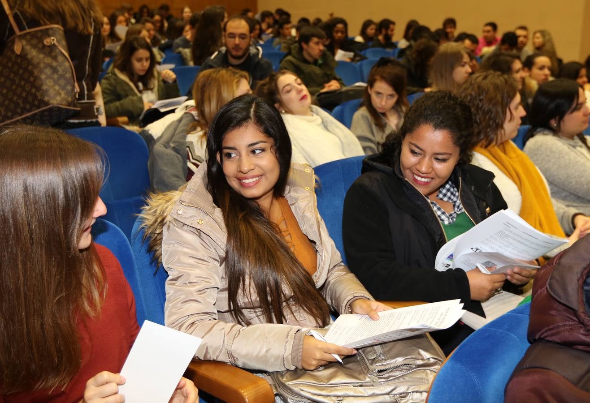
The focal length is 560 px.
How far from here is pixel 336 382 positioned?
1462 millimetres

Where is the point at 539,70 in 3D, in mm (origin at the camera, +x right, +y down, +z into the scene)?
(2462, -1323, 5672)

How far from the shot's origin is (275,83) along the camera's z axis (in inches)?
127

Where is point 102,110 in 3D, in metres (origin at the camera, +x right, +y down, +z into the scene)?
(-1.05, -0.50, 3.08)

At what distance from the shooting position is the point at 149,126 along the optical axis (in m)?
3.24

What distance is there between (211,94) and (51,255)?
1813 mm

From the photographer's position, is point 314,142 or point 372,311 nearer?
point 372,311

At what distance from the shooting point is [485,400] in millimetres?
1161

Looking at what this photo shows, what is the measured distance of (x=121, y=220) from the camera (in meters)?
2.21

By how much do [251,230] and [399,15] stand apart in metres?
12.3

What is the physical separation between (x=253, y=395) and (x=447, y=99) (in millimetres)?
1317

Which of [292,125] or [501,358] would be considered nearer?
[501,358]

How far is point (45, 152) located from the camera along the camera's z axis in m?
1.15

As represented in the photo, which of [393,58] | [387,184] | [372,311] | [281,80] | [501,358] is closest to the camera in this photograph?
[501,358]

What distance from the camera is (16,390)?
1.20m

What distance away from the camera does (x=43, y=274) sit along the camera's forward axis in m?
1.17

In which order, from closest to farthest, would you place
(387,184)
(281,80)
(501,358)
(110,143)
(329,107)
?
(501,358) → (387,184) → (110,143) → (281,80) → (329,107)

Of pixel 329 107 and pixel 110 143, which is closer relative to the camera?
pixel 110 143

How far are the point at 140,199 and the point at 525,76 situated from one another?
422cm

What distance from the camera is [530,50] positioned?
964 centimetres

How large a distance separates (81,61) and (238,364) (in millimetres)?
1855

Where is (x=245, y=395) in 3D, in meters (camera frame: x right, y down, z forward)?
(-0.11, 0.44, 1.29)

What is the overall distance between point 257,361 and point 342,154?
74.9 inches
